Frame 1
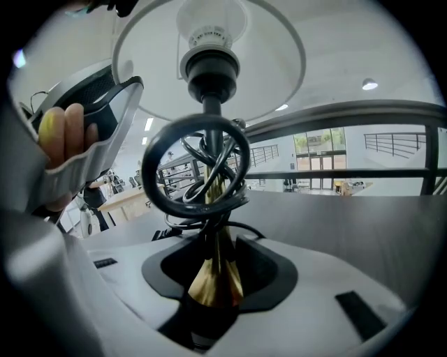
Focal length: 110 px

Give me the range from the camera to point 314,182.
505 cm
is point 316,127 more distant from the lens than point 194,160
No
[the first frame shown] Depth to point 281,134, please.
34 cm
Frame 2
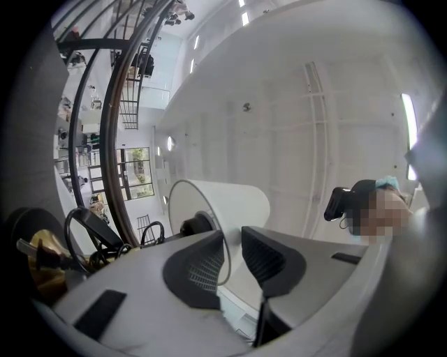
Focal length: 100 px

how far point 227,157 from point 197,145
168 cm
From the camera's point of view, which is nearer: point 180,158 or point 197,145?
Point 197,145
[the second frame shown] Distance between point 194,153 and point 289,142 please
363 cm
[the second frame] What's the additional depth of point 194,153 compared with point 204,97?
166 cm
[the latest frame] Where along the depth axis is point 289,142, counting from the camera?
188 cm
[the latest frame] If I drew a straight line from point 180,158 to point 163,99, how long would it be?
285 cm
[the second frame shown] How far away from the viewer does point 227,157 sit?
321 cm
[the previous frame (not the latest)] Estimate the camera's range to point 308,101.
330 cm
